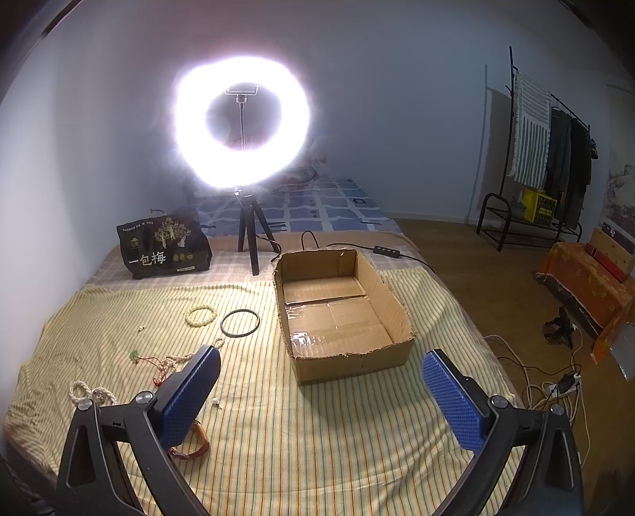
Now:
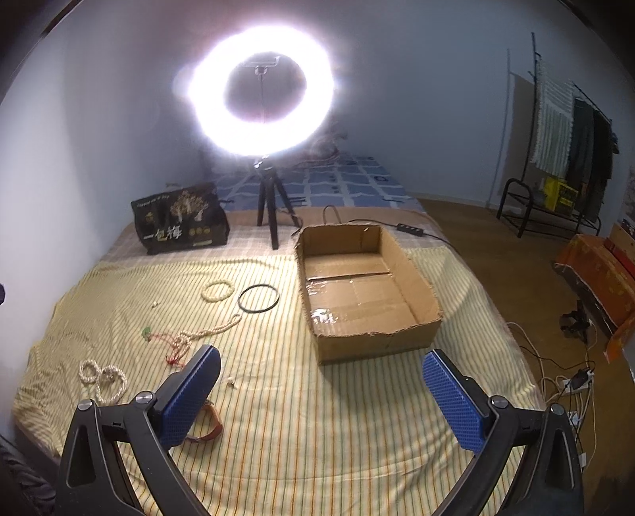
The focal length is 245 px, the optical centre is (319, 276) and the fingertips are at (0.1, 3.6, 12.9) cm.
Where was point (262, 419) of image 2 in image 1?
[247, 437]
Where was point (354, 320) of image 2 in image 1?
[331, 342]
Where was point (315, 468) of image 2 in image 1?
[298, 481]
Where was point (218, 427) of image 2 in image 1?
[205, 445]
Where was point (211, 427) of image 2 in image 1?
[199, 445]
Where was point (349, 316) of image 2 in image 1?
[326, 339]
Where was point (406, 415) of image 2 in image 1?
[384, 430]
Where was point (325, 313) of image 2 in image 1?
[303, 336]
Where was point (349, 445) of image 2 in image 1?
[330, 460]
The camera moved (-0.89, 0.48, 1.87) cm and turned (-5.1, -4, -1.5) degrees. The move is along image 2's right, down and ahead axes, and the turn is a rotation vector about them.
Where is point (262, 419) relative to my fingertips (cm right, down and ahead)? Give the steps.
In image 1: (247, 437)
Lens distortion: too large to triangulate
Depth by eye ≈ 23.8 cm
Right of the camera ≈ -6.4 cm
Down from the camera ≈ 16.3 cm
From the fingertips = (right, down, depth) - fingertips = (-6.4, 16.3, 23.8) - (0.1, 3.6, 12.9) = (-6.5, 12.7, 10.9) cm
Would closing now pinch that exact spot? no
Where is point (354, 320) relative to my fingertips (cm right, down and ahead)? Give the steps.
In image 1: (331, 342)
Lens distortion: small
Without the rotation = (331, 342) rotated by (5.1, 4, 1.5) degrees = (346, 320)
Shift in x = 346 - 354 = -8 px, too small to triangulate
Depth by eye ≈ 34.6 cm
Right of the camera ≈ 5.0 cm
Down from the camera ≈ 6.4 cm
From the fingertips = (right, down, depth) - fingertips = (5.0, 6.4, 34.6) - (0.1, 3.6, 12.9) = (4.9, 2.8, 21.7) cm
Would closing now pinch that exact spot? no
